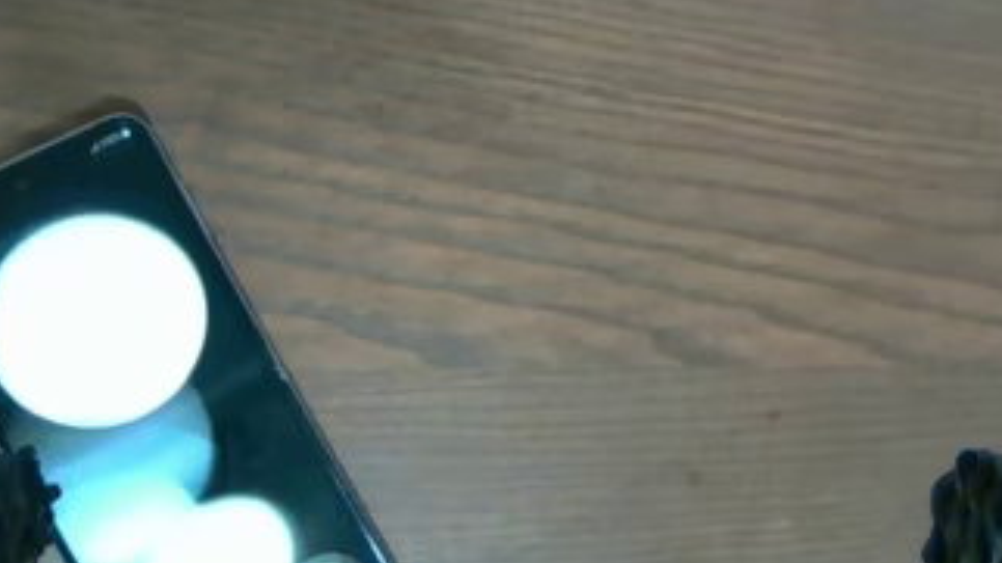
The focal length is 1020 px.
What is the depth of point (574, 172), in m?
0.337
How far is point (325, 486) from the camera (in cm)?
28.0
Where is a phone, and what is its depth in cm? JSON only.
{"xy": [57, 256], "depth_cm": 26.4}
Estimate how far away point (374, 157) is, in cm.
31.1
